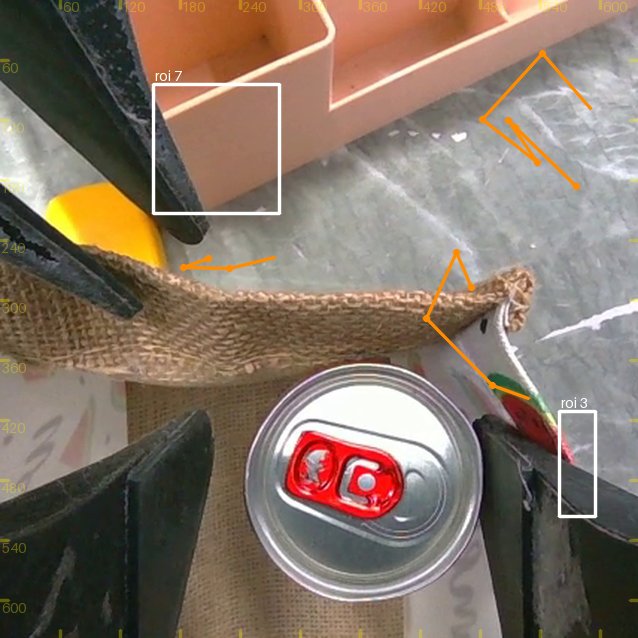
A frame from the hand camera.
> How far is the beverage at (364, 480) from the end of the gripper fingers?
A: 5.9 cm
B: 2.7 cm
B
